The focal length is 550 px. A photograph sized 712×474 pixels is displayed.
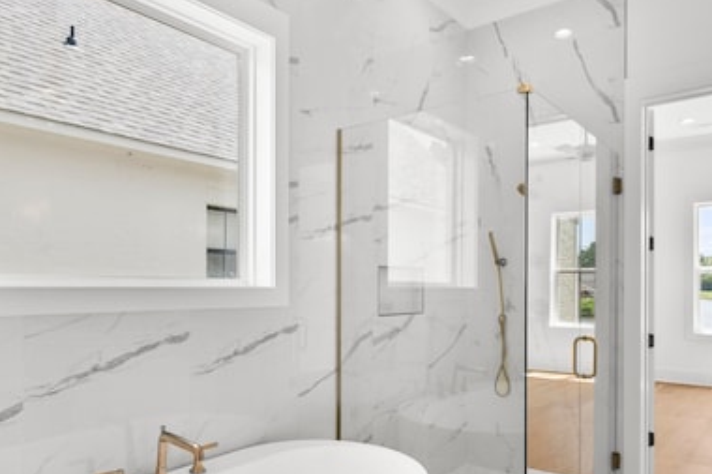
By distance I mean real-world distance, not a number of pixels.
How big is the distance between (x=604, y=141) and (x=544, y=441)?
1.77 meters

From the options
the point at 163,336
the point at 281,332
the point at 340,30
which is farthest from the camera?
the point at 340,30

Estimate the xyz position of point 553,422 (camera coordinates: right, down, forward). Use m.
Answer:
(0.94, 0.88, 2.50)

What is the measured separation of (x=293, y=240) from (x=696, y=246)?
5.71m

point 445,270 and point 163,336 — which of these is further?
point 445,270

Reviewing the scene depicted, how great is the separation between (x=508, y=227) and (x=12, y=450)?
6.56ft

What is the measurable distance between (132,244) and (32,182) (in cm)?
36

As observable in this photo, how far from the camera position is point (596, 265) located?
300 cm

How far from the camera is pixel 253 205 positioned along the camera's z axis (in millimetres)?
2452

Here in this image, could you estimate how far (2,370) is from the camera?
1.61m

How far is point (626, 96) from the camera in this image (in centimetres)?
324

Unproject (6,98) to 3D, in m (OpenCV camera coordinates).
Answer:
(-1.07, -0.42, 1.83)

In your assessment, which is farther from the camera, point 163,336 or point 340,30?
point 340,30

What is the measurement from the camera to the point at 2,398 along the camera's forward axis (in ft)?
5.25

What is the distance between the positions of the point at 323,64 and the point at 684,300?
5.61 metres

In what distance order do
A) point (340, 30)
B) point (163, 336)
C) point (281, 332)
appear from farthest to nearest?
point (340, 30) > point (281, 332) > point (163, 336)

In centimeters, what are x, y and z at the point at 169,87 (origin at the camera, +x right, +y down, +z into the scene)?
(-72, -57, 227)

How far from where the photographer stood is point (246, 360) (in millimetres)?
2237

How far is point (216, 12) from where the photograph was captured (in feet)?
7.47

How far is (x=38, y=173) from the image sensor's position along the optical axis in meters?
1.87

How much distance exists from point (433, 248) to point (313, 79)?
0.98 meters

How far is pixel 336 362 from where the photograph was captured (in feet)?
8.67
